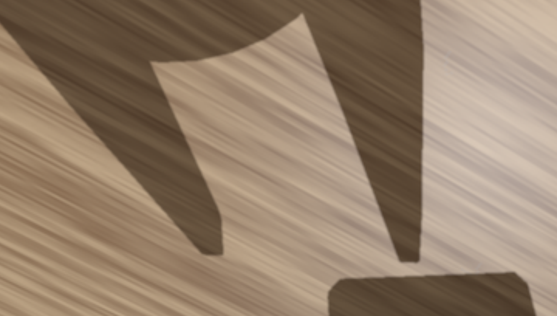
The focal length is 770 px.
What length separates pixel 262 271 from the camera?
0.122 m

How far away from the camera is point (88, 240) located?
0.124m

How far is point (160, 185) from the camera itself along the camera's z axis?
11.8 centimetres

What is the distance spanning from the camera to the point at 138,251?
0.405 feet

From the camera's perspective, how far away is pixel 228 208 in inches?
4.64

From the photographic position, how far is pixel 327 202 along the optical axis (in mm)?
115

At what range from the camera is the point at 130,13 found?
10.8cm
